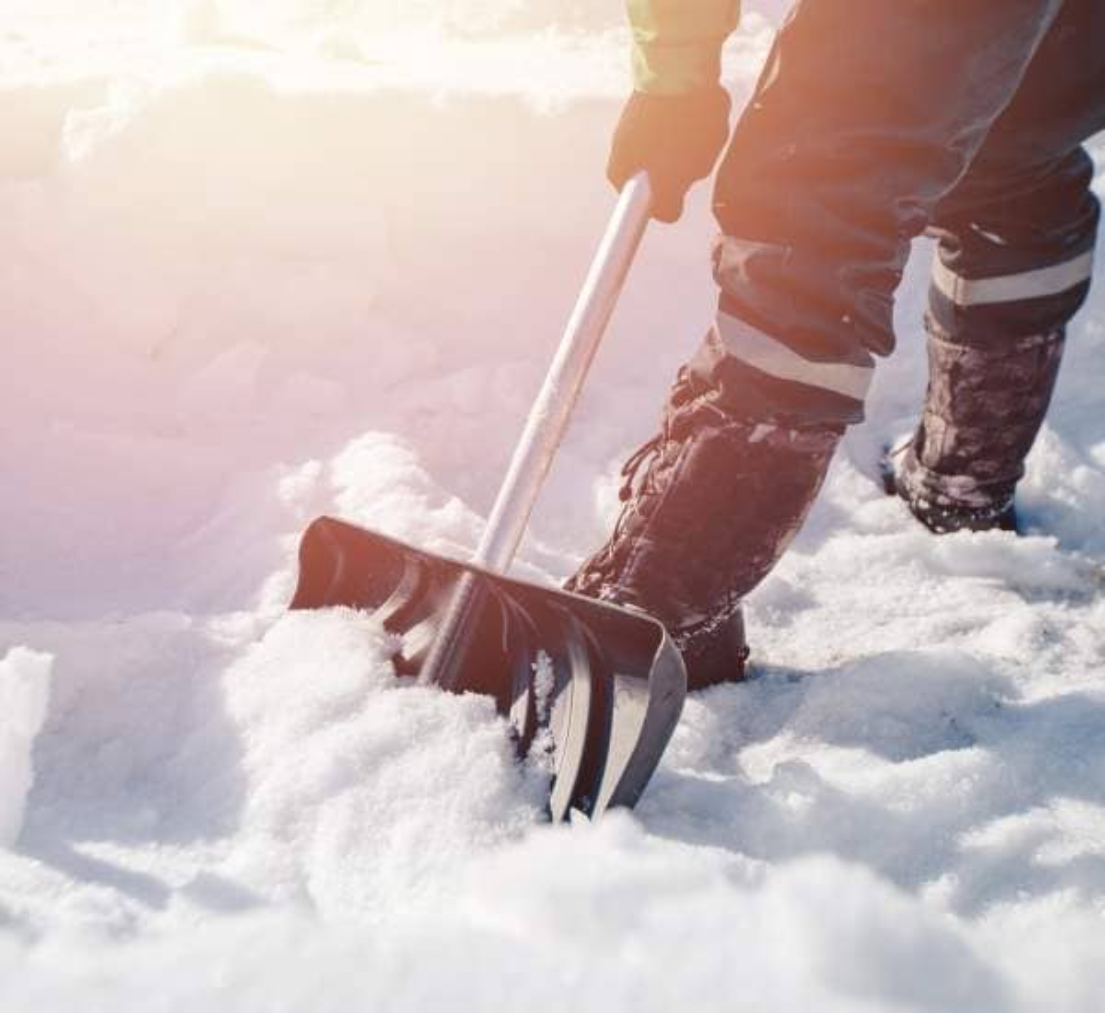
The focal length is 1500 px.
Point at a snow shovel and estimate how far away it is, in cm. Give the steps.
Location: (518, 623)
Opposite edges: (551, 816), (623, 192)
Size in the image = sqrt((623 - 551)^2 + (816 - 192)^2) = 628 px
Actual size ≈ 66.2 cm
Depth = focal length * actual size / size in the image = 1500 * 66.2 / 628 = 158.1 cm
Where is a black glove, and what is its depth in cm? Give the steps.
Location: (669, 144)
Opposite edges: (619, 188), (721, 87)
Size in the image = sqrt((721 - 619)^2 + (188 - 87)^2) = 144 px
Actual size ≈ 16.4 cm
Depth = focal length * actual size / size in the image = 1500 * 16.4 / 144 = 170.8 cm
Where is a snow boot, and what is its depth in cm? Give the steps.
Location: (706, 522)
Opposite edges: (687, 684), (746, 419)
Size in the image = sqrt((746 - 687)^2 + (684 - 419)^2) = 271 px
Actual size ≈ 29.7 cm
Depth = focal length * actual size / size in the image = 1500 * 29.7 / 271 = 164.4 cm
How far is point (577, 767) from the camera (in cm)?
147.1
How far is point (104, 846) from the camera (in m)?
1.394
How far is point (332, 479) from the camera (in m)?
2.115
